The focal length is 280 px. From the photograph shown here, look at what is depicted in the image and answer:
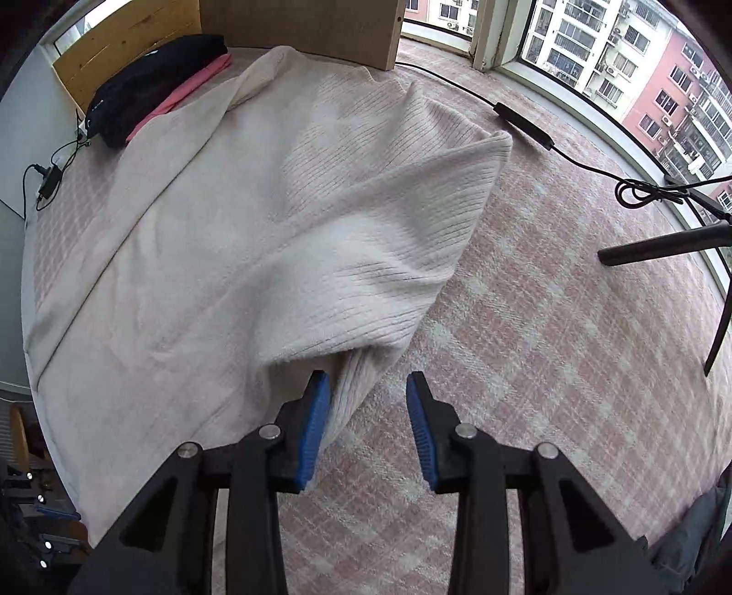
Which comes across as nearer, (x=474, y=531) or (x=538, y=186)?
(x=474, y=531)

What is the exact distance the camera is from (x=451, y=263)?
0.502 feet

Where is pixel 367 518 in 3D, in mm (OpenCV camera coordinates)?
(0, 126, 128)

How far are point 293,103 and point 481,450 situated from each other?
0.32m

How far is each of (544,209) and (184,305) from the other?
0.29 metres

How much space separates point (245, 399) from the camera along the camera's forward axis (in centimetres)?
14.7

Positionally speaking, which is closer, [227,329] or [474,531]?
[474,531]

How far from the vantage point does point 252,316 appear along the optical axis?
0.15 metres

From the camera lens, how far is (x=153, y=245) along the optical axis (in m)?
0.19

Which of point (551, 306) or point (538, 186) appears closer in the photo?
point (551, 306)

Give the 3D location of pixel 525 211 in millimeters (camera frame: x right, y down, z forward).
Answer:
(122, -71, 183)

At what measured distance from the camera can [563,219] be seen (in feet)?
0.59

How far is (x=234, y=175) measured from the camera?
0.676ft

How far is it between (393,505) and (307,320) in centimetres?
11.7

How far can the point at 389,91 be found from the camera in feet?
0.75

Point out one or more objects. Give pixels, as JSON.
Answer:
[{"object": "black cable", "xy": [526, 124]}]

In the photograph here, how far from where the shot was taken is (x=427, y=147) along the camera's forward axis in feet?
0.65

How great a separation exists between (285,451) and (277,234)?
0.472 ft
